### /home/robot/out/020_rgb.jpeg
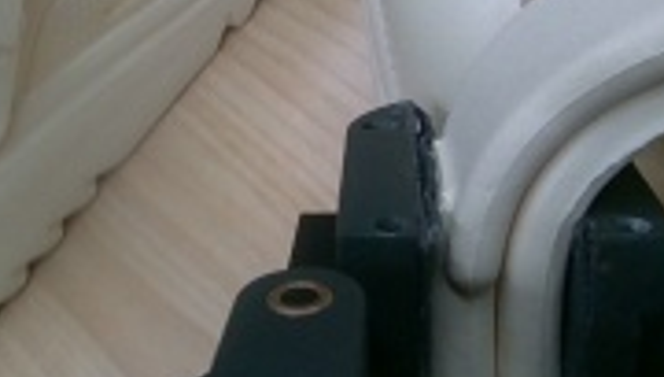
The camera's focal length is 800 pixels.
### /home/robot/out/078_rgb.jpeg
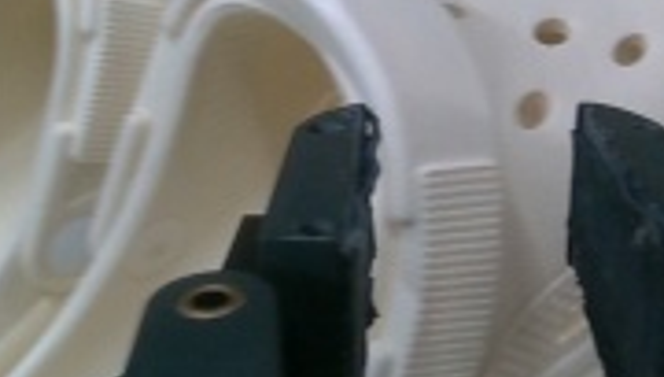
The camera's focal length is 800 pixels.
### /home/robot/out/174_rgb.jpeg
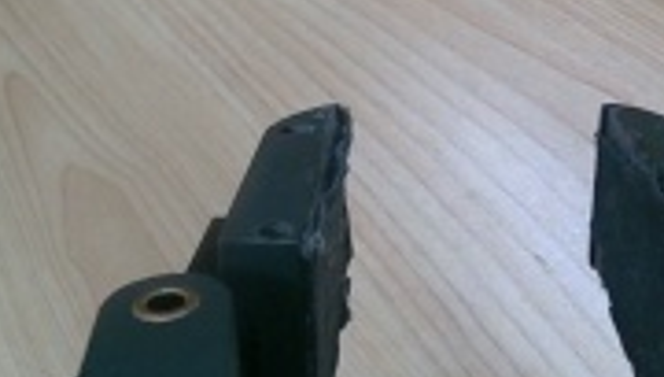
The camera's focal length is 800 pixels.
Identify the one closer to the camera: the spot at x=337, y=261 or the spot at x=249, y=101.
spot at x=337, y=261
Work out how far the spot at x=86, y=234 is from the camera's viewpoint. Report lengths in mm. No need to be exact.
243
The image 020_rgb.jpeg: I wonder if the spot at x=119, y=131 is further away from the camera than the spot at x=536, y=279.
Yes.
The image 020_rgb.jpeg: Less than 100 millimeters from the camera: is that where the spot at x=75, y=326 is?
No.
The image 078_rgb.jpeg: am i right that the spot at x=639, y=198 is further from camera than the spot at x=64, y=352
No.
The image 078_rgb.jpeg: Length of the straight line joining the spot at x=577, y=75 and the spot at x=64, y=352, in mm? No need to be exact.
131
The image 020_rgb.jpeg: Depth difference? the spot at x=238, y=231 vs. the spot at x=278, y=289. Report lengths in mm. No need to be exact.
151
